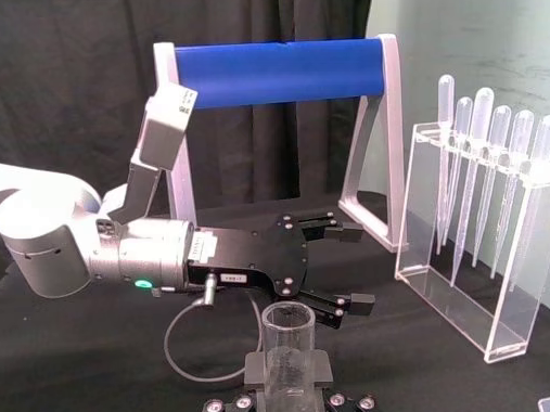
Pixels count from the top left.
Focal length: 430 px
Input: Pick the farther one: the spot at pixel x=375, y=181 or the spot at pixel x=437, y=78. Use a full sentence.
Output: Checking the spot at pixel x=375, y=181 against the spot at pixel x=437, y=78, the farther from the camera turns out to be the spot at pixel x=437, y=78.
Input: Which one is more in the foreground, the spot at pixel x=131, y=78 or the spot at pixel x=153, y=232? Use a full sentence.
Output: Between the spot at pixel x=131, y=78 and the spot at pixel x=153, y=232, the lens is nearest to the spot at pixel x=153, y=232.
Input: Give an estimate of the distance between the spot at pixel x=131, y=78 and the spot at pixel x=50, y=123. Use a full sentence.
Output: The distance separating the spot at pixel x=131, y=78 and the spot at pixel x=50, y=123 is roughly 26.1 cm.
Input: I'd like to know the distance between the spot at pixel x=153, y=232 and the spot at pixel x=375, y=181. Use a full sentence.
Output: The distance of the spot at pixel x=153, y=232 from the spot at pixel x=375, y=181 is about 57.7 cm.
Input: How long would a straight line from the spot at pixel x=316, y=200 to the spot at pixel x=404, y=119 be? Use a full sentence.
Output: The direct distance between the spot at pixel x=316, y=200 and the spot at pixel x=404, y=119 works out to 55.8 cm.
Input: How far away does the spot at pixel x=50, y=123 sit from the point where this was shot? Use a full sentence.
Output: The z-distance from the camera to the spot at pixel x=50, y=123 is 113.4 cm.
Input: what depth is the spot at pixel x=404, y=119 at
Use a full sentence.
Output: The spot at pixel x=404, y=119 has a depth from the camera of 117.3 cm.
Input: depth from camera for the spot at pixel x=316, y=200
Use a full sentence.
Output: From the look of it, the spot at pixel x=316, y=200 is 74.4 cm from the camera.
